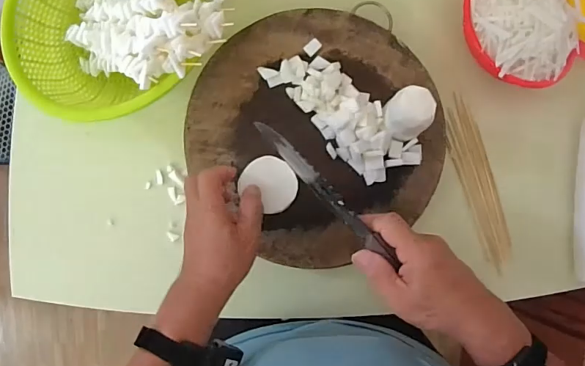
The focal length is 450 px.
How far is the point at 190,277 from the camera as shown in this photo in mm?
414

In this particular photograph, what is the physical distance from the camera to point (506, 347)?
1.072 ft

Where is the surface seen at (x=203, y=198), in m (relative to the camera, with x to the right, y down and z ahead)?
(-0.085, 0.015, 0.428)

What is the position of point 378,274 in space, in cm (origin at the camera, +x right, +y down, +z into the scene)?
(7.2, 7.9, 37.3)

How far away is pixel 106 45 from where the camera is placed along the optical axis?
1.630 feet

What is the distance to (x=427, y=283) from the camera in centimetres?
34.7

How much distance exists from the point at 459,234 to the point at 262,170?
0.317m

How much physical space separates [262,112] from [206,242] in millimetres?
207

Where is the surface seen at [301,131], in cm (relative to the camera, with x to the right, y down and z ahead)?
(1.2, -6.4, 55.9)

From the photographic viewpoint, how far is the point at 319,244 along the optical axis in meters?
0.559

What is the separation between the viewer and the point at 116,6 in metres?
0.494

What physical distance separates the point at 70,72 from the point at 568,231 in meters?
0.766

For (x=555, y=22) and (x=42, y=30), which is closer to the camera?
(x=555, y=22)

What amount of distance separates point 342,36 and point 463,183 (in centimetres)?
26.5

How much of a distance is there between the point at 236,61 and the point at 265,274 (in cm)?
30.2

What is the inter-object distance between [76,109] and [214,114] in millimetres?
177

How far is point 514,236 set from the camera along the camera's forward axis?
0.604 m

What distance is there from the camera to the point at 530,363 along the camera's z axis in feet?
1.054

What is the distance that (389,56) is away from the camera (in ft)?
1.876
